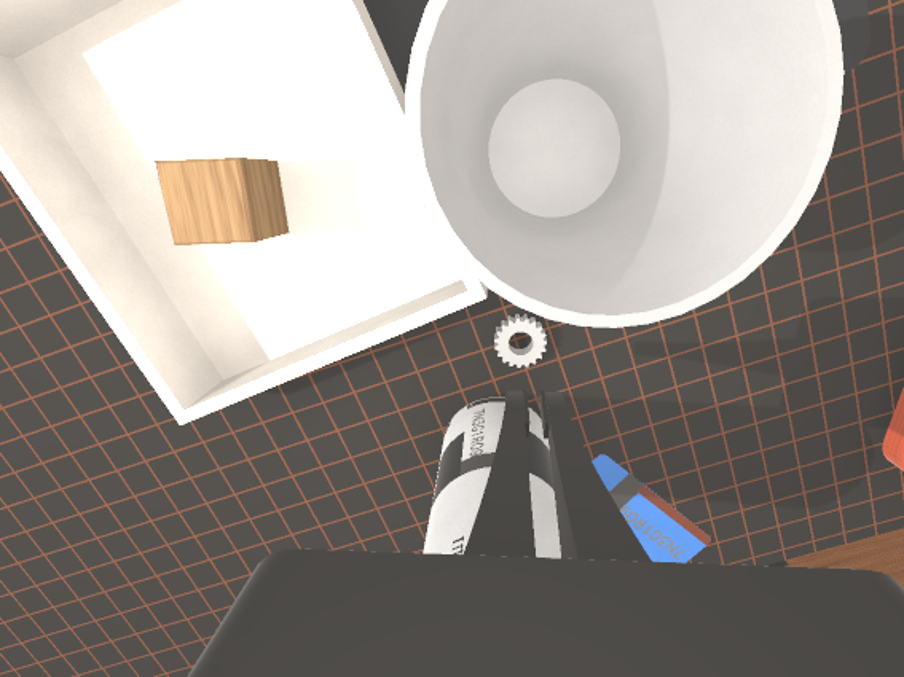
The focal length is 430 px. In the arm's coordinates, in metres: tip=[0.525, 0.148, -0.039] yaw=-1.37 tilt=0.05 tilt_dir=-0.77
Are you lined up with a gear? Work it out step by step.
Gear: pixel (520, 354)
Spot straight below the gripper: (523, 343)
Gap right in the image ≈ -0.002 m
Gap up in the image ≈ -0.003 m
Image right, in the arm's axes = (cos(yaw), sin(yaw)) = (cos(-1.37), sin(-1.37)) = (0.199, -0.980)
Image up, in the arm's axes = (-sin(yaw), cos(yaw)) = (0.980, 0.199)
Move = gap right · image right + gap up · image up = -0.002 · (0.199, -0.980) + (-0.003) · (0.980, 0.199) = (-0.003, 0.001) m
Goal = tip + move = (0.525, 0.148) + (-0.003, 0.001) = (0.522, 0.149) m
Distance to move = √((-0.003)² + 0.001²) = 0.003 m
Lined up (within 0.02 m)? 0.003 < 0.02, so yes
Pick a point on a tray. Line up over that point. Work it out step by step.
Tray: pixel (211, 80)
Spot straight below the gripper: (523, 343)
Gap right in the image ≈ -0.130 m
Gap up in the image ≈ 0.115 m
Image right, in the arm's axes = (cos(yaw), sin(yaw)) = (cos(-1.37), sin(-1.37)) = (0.199, -0.980)
Image up, in the arm's axes = (-sin(yaw), cos(yaw)) = (0.980, 0.199)
Move = gap right · image right + gap up · image up = -0.130 · (0.199, -0.980) + 0.115 · (0.980, 0.199) = (0.087, 0.150) m
Goal = tip + move = (0.525, 0.148) + (0.087, 0.150) = (0.612, 0.298) m
Distance to move = √(0.087² + 0.150²) = 0.173 m
Already lined up (within 0.02 m)? 0.173 ≥ 0.02, so no
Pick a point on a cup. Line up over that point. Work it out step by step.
Cup: pixel (622, 105)
Spot straight below the gripper: (523, 343)
Gap right in the image ≈ 0.035 m
Gap up in the image ≈ 0.105 m
Image right, in the arm's axes = (cos(yaw), sin(yaw)) = (cos(-1.37), sin(-1.37)) = (0.199, -0.980)
Image up, in the arm's axes = (-sin(yaw), cos(yaw)) = (0.980, 0.199)
Move = gap right · image right + gap up · image up = 0.035 · (0.199, -0.980) + 0.105 · (0.980, 0.199) = (0.110, -0.013) m
Goal = tip + move = (0.525, 0.148) + (0.110, -0.013) = (0.635, 0.135) m
Distance to move = √(0.110² + (-0.013)²) = 0.111 m
Already lined up (within 0.02 m)? 0.111 ≥ 0.02, so no
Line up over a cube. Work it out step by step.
Cube: pixel (222, 199)
Spot straight below the gripper: (523, 343)
Gap right in the image ≈ -0.114 m
Gap up in the image ≈ 0.069 m
Image right, in the arm's axes = (cos(yaw), sin(yaw)) = (cos(-1.37), sin(-1.37)) = (0.199, -0.980)
Image up, in the arm's axes = (-sin(yaw), cos(yaw)) = (0.980, 0.199)
Move = gap right · image right + gap up · image up = -0.114 · (0.199, -0.980) + 0.069 · (0.980, 0.199) = (0.045, 0.125) m
Goal = tip + move = (0.525, 0.148) + (0.045, 0.125) = (0.570, 0.273) m
Distance to move = √(0.045² + 0.125²) = 0.133 m
Already lined up (within 0.02 m)? 0.133 ≥ 0.02, so no
